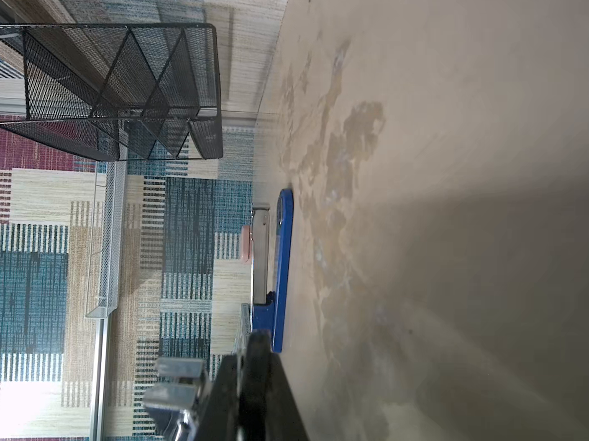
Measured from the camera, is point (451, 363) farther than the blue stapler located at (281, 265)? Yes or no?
no
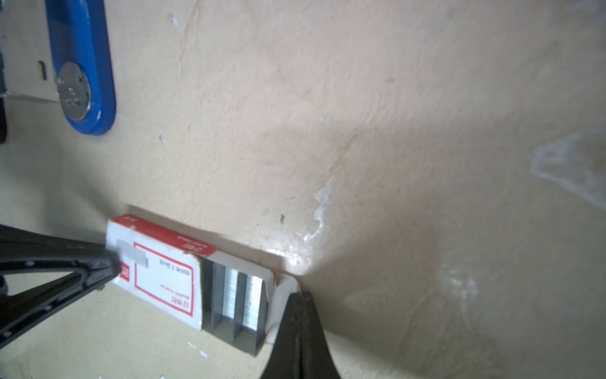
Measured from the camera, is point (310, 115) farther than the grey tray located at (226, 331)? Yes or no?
no
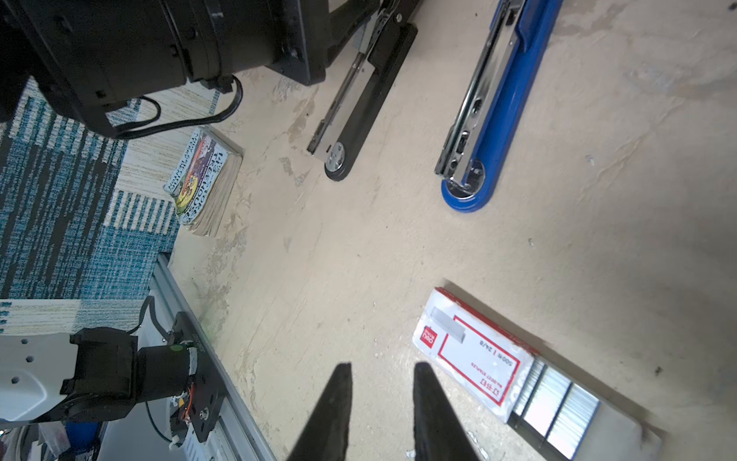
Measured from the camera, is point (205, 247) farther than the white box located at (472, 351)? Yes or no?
yes
